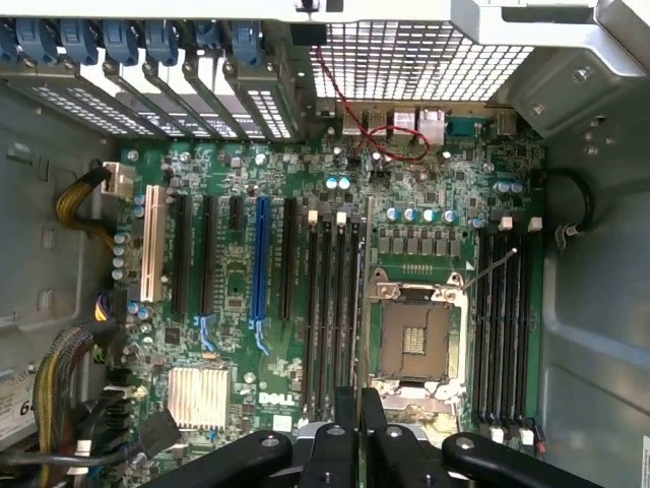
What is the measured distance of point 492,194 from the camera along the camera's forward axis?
29.7cm

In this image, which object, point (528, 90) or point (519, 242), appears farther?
point (519, 242)

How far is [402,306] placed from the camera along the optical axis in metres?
0.30

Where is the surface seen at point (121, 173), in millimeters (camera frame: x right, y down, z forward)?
(-149, -55, 292)

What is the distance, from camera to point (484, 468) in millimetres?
85

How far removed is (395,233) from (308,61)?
0.14 m

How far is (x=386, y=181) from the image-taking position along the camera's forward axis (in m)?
0.30

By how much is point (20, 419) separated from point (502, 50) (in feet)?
1.11

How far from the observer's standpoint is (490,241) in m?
0.29

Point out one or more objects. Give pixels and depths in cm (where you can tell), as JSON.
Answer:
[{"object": "CPU socket", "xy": [416, 336], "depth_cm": 29.6}, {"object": "ram", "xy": [366, 295]}]

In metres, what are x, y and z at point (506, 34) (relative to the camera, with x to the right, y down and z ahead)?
(0.075, -0.088, 0.163)

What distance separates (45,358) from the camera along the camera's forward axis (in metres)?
0.23

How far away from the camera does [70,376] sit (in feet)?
0.76

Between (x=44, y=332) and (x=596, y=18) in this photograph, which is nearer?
(x=596, y=18)

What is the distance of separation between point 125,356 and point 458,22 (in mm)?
300

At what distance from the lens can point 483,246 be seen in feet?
0.96

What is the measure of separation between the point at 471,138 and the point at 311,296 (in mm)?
168
